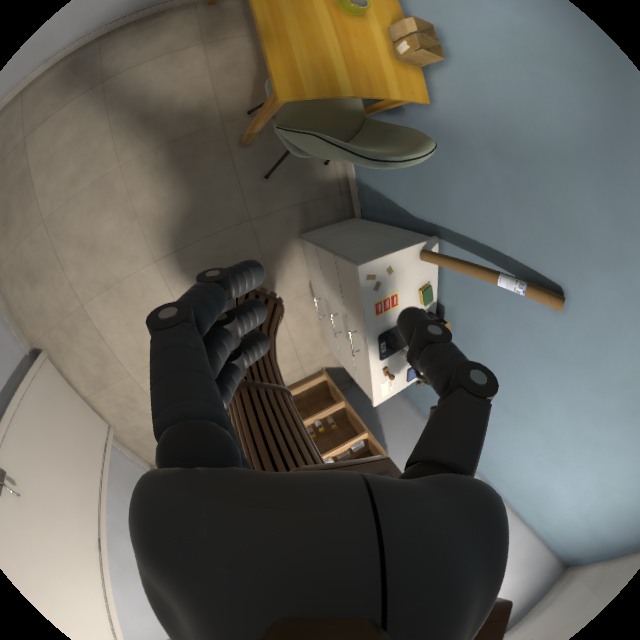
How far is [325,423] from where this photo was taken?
1.77 m

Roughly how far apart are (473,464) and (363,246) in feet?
3.52

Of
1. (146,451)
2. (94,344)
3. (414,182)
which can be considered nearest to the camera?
(414,182)

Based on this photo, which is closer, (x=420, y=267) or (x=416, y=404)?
(x=420, y=267)

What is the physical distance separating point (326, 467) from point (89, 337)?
5.411ft

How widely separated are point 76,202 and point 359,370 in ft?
6.32

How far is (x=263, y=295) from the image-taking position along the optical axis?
1.23 metres

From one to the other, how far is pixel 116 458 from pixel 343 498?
2469 millimetres

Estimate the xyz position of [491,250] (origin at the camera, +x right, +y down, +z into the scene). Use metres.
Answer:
(0.657, -0.266, 0.749)

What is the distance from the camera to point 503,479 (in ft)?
3.30

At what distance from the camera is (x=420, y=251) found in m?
0.95

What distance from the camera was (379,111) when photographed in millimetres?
818

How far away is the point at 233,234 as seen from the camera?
50.03 inches

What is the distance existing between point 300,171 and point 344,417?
1.78m

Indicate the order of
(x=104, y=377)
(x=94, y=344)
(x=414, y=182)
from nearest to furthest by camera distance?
(x=414, y=182), (x=94, y=344), (x=104, y=377)

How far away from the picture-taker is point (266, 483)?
0.03 m

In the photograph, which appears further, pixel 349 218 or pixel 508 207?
pixel 349 218

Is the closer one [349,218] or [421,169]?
[421,169]

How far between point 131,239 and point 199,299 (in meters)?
1.42

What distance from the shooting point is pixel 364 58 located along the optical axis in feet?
1.48

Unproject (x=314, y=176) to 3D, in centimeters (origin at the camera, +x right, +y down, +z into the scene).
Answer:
(-3.3, -86.4, 129.7)

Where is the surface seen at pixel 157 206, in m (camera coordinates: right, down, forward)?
(-0.867, -0.605, 1.003)

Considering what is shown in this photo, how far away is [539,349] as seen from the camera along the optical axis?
26.43 inches
